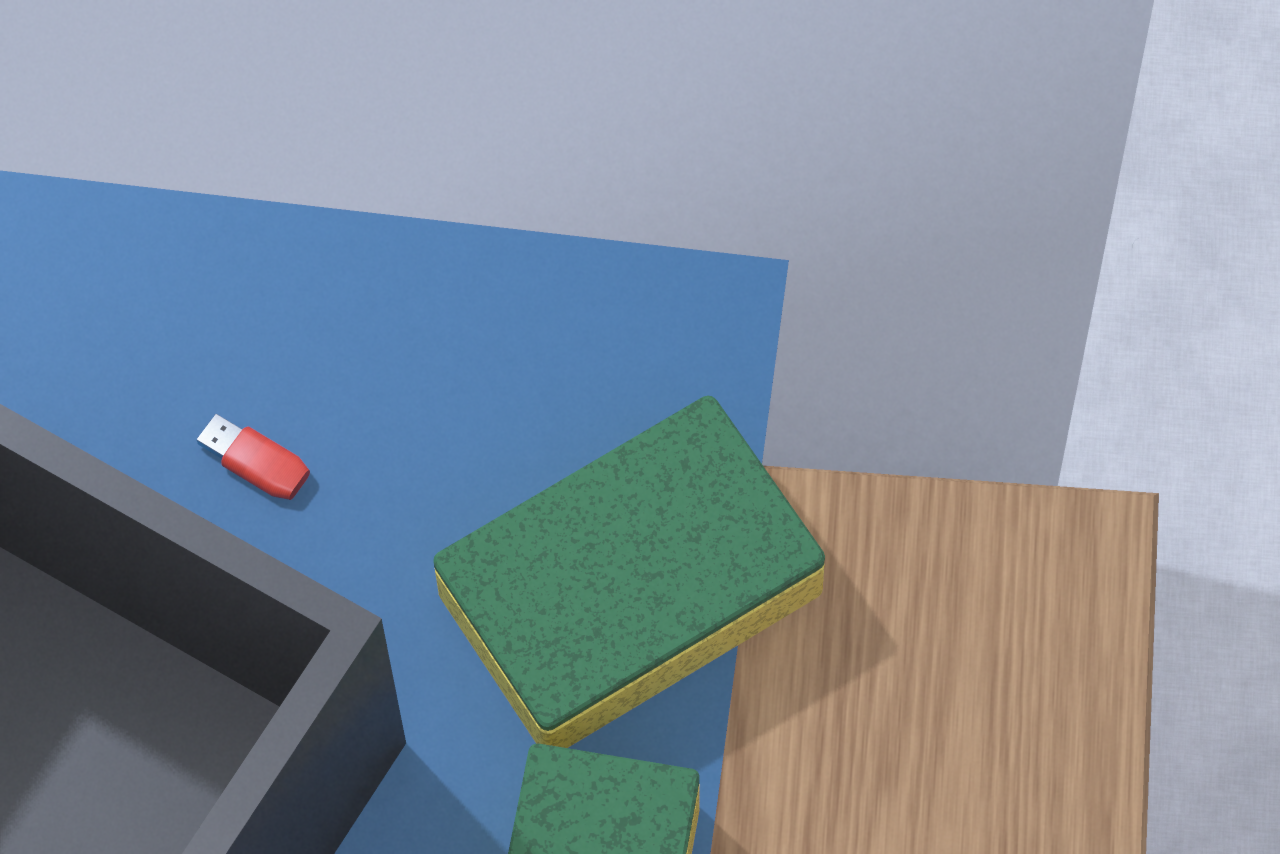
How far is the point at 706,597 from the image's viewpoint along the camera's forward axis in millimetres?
1425

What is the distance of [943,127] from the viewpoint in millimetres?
1945

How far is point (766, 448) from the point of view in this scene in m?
2.31

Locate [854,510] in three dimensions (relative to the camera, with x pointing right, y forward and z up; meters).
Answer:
(0.075, 1.474, -0.029)

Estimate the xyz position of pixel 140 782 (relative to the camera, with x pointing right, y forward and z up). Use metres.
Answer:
(-0.170, 1.434, -0.121)

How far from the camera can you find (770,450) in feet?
7.57

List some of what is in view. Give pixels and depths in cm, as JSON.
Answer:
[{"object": "sponge", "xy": [629, 574], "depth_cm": 142.9}]

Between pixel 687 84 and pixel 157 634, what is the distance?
1.833 ft

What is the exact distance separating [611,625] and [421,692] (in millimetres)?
75

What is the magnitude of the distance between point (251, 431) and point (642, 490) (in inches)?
5.67

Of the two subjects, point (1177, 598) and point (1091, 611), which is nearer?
point (1091, 611)

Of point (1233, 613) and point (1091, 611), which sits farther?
point (1233, 613)

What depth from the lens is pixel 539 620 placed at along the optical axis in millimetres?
1423

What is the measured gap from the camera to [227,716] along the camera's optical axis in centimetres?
144.3

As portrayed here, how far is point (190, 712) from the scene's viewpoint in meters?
1.44

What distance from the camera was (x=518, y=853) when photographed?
138.7cm

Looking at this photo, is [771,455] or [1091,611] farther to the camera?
[771,455]

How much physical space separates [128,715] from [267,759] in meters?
0.14
